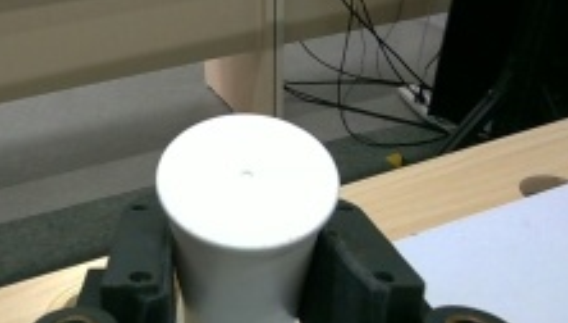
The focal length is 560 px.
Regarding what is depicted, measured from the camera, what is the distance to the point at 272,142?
9.5cm

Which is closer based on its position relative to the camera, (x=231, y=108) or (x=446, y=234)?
(x=446, y=234)

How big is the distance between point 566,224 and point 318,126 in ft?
5.042

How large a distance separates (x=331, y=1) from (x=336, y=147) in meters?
0.444

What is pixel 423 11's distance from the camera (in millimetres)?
1853

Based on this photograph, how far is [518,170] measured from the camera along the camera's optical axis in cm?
51.2

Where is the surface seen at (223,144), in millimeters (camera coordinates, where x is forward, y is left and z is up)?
(94, 10, 3)

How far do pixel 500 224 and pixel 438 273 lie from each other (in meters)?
0.072

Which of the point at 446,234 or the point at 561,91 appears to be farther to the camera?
the point at 561,91

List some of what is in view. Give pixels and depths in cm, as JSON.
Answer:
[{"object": "white tube", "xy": [244, 278], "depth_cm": 8.6}]

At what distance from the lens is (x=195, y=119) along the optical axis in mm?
2094

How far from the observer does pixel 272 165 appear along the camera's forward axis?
92 mm

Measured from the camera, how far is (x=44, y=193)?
1.682 m

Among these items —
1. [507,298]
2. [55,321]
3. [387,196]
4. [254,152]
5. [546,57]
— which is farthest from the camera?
[546,57]

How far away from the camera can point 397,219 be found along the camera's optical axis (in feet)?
1.477

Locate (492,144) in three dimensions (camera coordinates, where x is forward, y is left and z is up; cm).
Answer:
(54.7, -18.7, 1.4)

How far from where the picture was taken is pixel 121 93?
229.1 centimetres

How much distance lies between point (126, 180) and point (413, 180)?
139.8 centimetres
